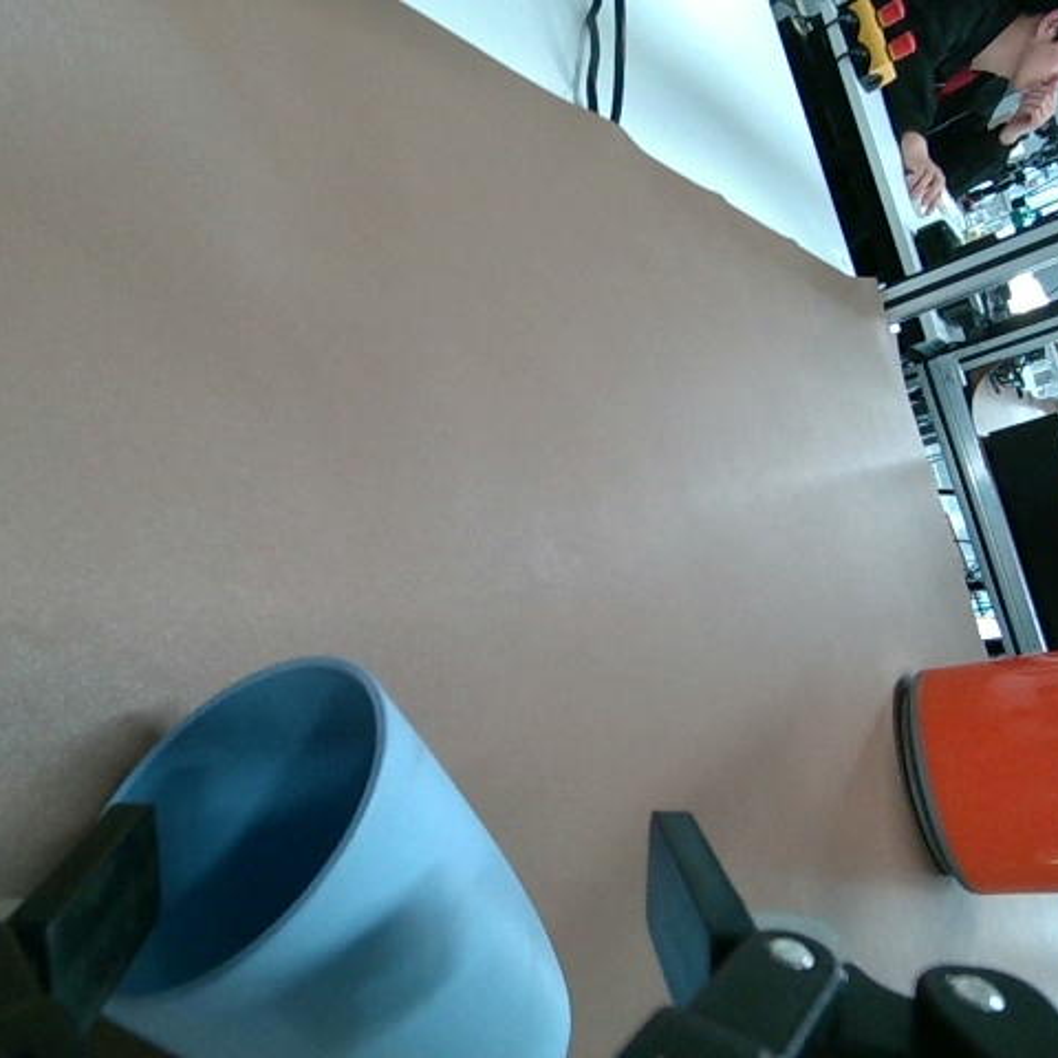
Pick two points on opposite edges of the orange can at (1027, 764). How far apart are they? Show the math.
Actual span ≈ 17.1 cm
Endpoints: (1027, 657), (1027, 891)
Span in pixels = 891 - 657 = 234 px
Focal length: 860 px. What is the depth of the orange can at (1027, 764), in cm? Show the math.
Distance = focal length × actual span / span in pixels = 860 × 17.1 / 234 = 62.8 cm
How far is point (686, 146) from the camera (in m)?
0.666
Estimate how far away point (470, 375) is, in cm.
34.5
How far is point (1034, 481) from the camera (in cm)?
155.7
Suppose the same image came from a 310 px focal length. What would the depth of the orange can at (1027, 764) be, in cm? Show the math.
Distance = focal length × actual span / span in pixels = 310 × 17.1 / 234 = 22.7 cm
